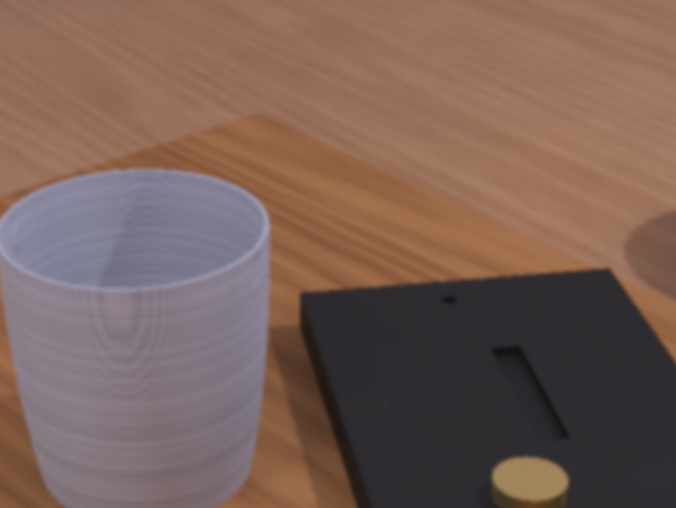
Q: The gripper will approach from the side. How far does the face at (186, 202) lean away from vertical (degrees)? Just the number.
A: 1
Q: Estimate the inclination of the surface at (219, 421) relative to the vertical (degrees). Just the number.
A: 6
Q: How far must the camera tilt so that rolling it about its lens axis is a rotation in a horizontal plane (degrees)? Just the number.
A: 63
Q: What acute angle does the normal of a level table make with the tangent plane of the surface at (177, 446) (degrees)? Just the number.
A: 6
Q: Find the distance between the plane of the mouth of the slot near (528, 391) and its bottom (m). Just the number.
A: 0.004
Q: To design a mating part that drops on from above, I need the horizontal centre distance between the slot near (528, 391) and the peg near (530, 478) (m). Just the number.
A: 0.063
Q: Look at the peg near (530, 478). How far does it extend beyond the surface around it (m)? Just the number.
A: 0.007
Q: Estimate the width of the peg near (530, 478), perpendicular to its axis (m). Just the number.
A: 0.023
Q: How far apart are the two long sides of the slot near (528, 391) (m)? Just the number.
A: 0.011
